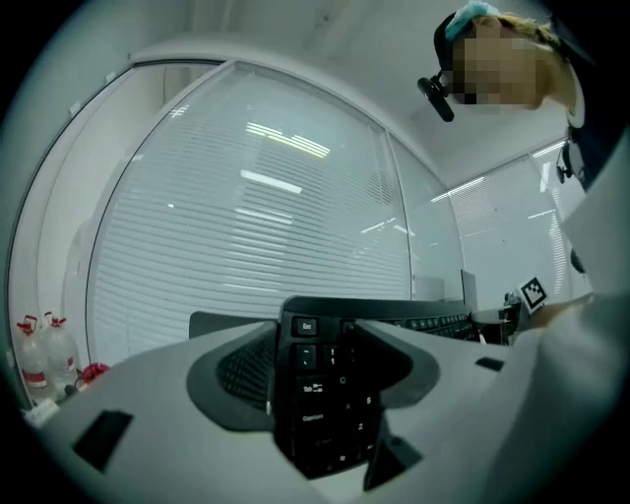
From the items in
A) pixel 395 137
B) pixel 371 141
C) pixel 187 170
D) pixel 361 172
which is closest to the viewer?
pixel 187 170

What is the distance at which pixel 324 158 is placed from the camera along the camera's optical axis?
24.15 inches

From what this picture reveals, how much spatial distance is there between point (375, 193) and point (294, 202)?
1.523 feet

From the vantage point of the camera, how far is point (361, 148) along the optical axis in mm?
786

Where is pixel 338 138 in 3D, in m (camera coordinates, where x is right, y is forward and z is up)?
(0.113, 0.705, 0.625)

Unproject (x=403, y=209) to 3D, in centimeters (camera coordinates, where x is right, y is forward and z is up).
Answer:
(51.6, 81.0, 25.2)

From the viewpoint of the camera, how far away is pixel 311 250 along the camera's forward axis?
19.15 inches

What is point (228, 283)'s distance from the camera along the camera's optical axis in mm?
351

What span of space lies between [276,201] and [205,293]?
345 mm

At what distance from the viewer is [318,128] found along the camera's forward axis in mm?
655

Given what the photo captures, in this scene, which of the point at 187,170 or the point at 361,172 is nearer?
the point at 187,170

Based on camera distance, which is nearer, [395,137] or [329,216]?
[329,216]

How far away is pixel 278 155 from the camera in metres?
0.507

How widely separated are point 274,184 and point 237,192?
126 mm

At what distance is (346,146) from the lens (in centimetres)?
72.2

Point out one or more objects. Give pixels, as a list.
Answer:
- keys (321, 395)

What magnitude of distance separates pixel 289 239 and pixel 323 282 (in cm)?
17.5

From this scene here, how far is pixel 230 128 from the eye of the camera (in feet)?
1.418
